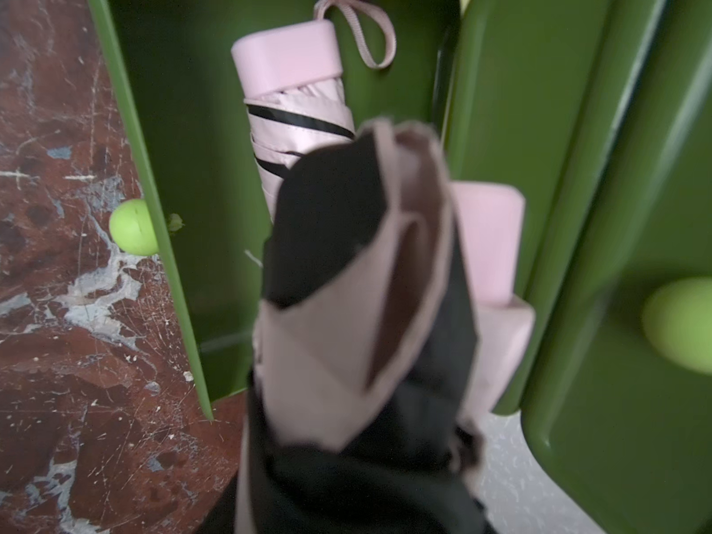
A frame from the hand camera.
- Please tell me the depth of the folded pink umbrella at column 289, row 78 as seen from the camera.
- The folded pink umbrella at column 289, row 78 sits about 0.143 meters away.
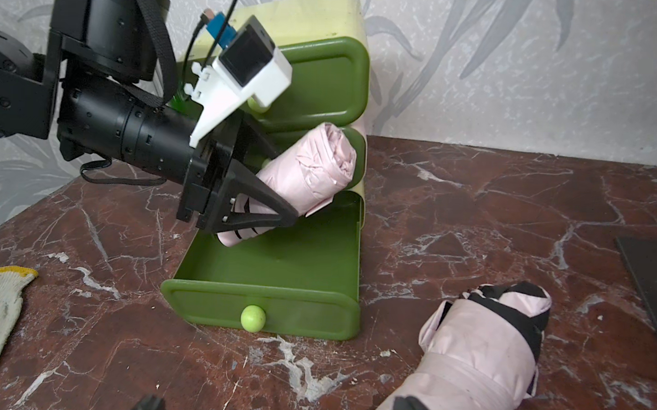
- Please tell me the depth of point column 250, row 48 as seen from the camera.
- Point column 250, row 48 sits about 0.204 meters away.
